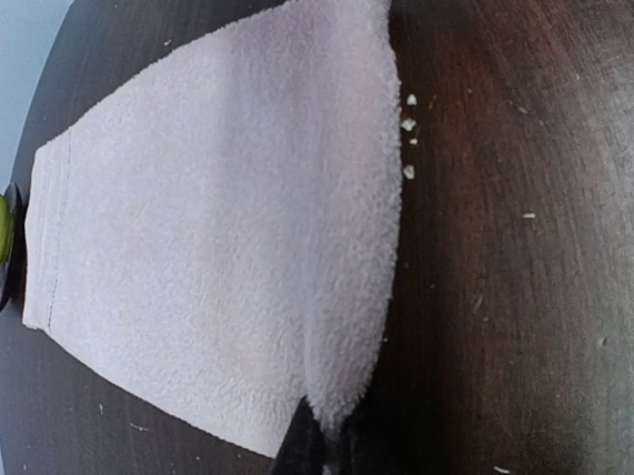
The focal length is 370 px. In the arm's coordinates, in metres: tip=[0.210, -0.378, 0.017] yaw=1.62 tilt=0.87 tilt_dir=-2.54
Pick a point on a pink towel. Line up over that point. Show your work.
Pink towel: pixel (211, 225)
Spot straight below the gripper: (343, 409)
Error right in the image: about -0.044 m
Error up in the image: about 0.057 m
Image right, in the arm's axes = (cos(yaw), sin(yaw)) = (cos(1.62), sin(1.62)) = (-0.049, 0.999)
Image up, in the arm's axes = (-sin(yaw), cos(yaw)) = (-0.999, -0.049)
Move = error right * image right + error up * image up = -0.044 * (-0.049, 0.999) + 0.057 * (-0.999, -0.049) = (-0.055, -0.047) m
Target = tip + move = (0.210, -0.378) + (-0.055, -0.047) = (0.155, -0.425) m
Distance to move = sqrt((-0.055)^2 + (-0.047)^2) = 0.072 m
Lined up to begin with (within 0.02 m)? 0.072 >= 0.02, so no
